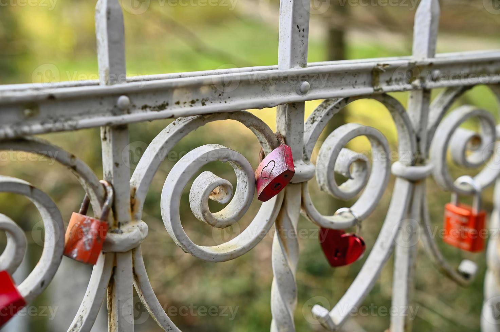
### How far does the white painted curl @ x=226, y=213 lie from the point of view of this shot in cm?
~51.7 centimetres

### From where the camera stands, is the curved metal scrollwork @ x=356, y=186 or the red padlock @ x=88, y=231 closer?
the red padlock

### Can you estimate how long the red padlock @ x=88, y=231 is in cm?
~5.7 centimetres

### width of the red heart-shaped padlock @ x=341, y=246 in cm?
~4.1 centimetres

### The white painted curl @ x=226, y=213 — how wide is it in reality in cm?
~8.3 centimetres

